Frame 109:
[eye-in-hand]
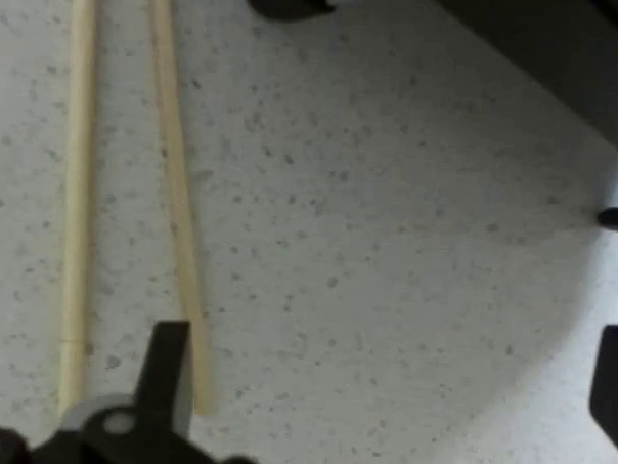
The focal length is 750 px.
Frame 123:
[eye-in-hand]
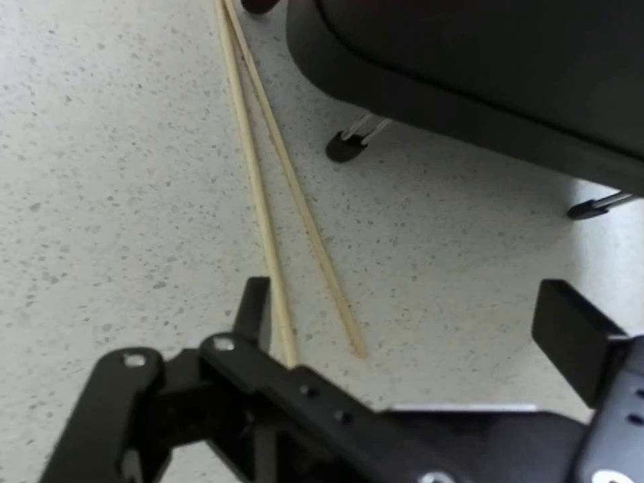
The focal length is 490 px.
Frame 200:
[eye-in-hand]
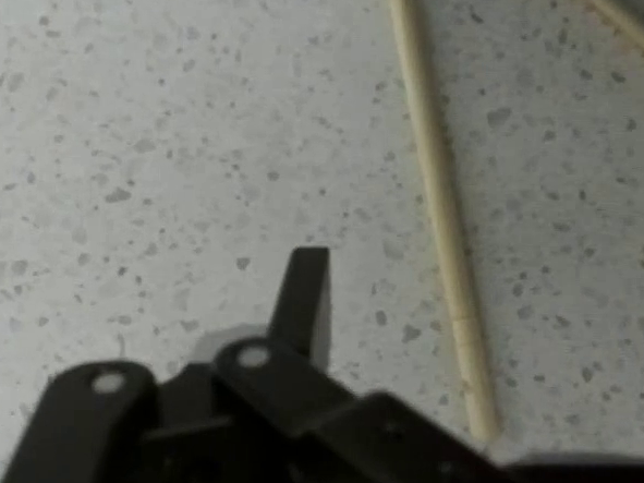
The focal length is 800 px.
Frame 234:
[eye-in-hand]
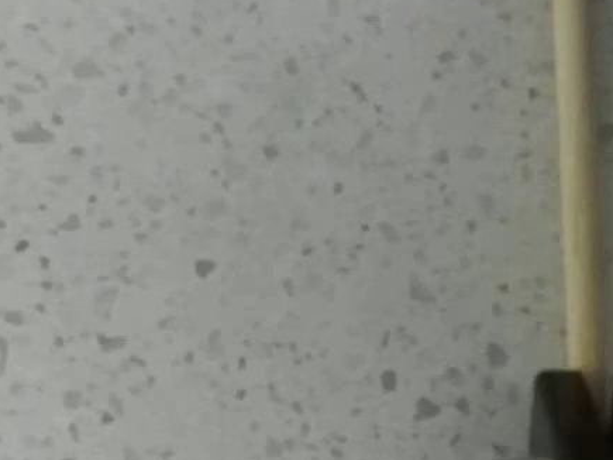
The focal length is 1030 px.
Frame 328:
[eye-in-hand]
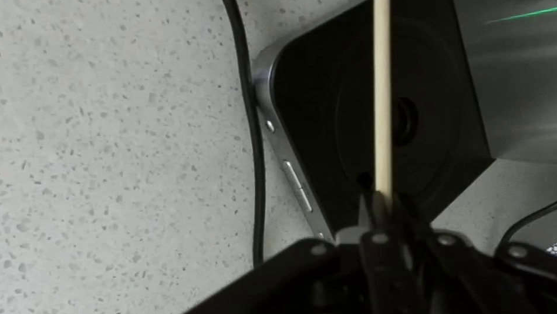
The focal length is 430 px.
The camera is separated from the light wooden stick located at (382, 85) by 16cm.
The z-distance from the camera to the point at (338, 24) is 26cm.
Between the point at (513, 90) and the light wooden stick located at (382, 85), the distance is 20cm.
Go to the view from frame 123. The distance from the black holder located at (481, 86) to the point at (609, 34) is 5cm.
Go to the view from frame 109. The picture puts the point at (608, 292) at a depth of 35cm.
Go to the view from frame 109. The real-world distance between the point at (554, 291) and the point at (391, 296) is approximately 10cm.
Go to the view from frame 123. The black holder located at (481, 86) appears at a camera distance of 22cm.
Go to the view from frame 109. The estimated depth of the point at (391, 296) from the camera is 26cm.
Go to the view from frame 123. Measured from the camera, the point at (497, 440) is 9cm away.
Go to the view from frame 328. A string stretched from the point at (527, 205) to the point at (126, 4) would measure 44cm.
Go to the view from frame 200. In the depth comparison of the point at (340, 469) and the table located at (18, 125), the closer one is the point at (340, 469).
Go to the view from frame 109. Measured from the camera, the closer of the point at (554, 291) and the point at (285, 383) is the point at (285, 383).
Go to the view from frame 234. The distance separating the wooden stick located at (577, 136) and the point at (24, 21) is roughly 10cm.
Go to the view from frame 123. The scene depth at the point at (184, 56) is 27cm.
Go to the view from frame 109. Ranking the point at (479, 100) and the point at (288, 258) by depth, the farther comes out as the point at (479, 100).
